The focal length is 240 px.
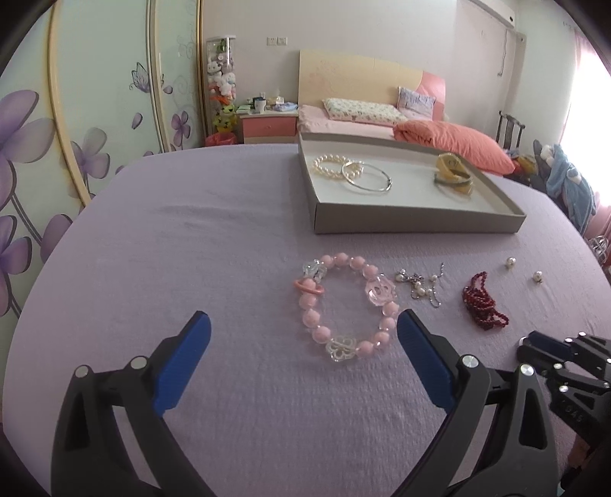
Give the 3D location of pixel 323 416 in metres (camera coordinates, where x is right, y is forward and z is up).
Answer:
(0.011, 0.112, -0.098)

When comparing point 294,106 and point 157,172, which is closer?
point 157,172

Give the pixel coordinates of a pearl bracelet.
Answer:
[333,168]

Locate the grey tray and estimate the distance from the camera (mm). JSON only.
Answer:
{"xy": [416, 220], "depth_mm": 219}

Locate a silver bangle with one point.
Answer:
[366, 177]

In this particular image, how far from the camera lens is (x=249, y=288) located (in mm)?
175

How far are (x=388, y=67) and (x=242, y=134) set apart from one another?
1501mm

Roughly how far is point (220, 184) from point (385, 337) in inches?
10.11

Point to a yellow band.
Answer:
(452, 170)

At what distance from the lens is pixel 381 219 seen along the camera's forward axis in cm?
21.4

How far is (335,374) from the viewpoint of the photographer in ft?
0.43

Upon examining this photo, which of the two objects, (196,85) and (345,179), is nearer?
(345,179)

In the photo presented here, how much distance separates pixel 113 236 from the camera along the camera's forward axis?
8.14 inches

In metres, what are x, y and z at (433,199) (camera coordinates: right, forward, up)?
(0.179, 0.287, 0.069)

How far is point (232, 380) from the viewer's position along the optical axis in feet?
0.41

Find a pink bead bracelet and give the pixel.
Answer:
(310,317)

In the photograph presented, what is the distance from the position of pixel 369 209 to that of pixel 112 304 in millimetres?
247

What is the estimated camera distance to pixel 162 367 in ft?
0.20

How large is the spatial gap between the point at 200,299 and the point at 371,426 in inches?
5.87

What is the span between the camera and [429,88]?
167.3 centimetres

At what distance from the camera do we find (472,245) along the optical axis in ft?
0.74

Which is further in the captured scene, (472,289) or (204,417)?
(472,289)
